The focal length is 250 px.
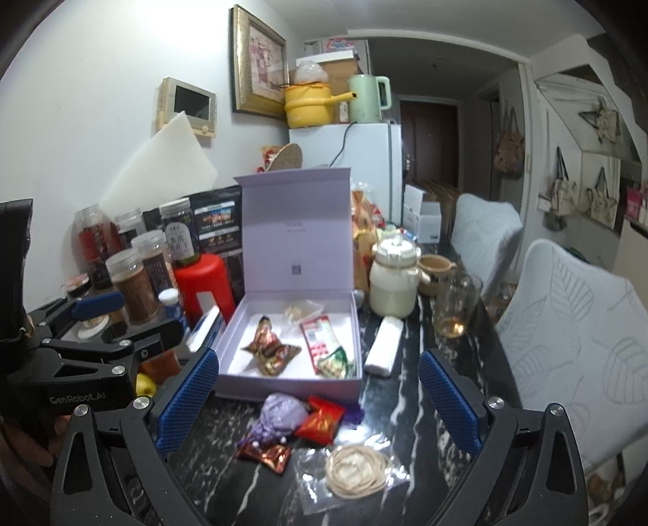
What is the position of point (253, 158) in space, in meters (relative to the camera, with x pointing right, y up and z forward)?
(-0.264, 0.479, 0.909)

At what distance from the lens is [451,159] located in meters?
3.119

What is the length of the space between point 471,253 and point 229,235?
0.715m

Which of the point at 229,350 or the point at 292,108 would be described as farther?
the point at 292,108

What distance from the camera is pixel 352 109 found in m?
0.935

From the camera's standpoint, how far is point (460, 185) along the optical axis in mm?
3199

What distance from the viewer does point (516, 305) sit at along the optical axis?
0.399 metres

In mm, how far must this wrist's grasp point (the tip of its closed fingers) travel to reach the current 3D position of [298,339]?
333

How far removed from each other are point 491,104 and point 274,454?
11.600ft

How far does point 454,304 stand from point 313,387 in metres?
0.276

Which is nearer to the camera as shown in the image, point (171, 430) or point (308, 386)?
point (171, 430)

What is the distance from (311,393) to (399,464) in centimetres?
15.4

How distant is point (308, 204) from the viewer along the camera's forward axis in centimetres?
47.7

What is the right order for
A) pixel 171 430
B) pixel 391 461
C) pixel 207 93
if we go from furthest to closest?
pixel 207 93
pixel 391 461
pixel 171 430

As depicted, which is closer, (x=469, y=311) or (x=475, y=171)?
(x=469, y=311)

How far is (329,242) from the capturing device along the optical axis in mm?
481

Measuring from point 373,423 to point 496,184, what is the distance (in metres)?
3.104

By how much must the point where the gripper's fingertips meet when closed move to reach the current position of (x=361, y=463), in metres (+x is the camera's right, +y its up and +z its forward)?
(0.048, -0.179, 0.096)

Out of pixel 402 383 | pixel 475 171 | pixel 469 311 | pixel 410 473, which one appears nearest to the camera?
pixel 410 473

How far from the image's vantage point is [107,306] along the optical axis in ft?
0.538

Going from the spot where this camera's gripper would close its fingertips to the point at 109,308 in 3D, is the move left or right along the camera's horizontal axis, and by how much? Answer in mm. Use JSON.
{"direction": "left", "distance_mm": 192}

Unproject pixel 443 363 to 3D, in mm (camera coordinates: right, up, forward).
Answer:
(53, -37, 92)

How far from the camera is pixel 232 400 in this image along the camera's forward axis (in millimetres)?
331

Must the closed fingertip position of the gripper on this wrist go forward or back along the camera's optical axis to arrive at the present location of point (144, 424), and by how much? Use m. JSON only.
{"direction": "back", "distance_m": 0.076}

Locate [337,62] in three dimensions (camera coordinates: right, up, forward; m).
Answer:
(0.097, 1.082, 0.918)

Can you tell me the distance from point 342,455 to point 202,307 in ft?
1.070

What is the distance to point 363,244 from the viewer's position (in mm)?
477
